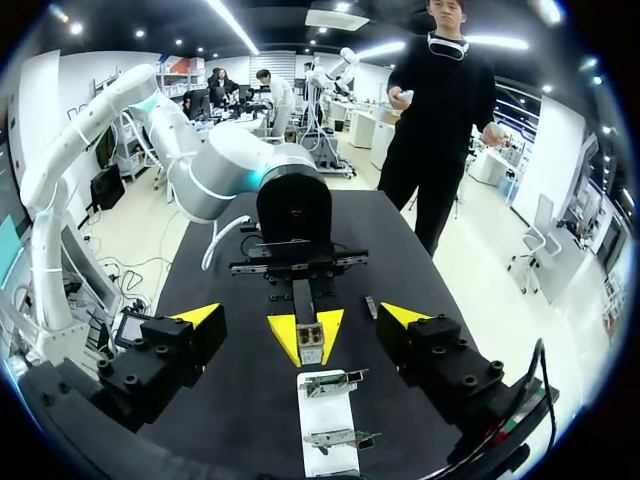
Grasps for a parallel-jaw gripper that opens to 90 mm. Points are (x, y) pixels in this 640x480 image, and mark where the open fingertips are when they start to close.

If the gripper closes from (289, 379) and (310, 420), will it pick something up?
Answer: No

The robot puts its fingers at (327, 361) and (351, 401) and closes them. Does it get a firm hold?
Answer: Yes

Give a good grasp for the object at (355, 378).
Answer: [[302, 373], [365, 383]]

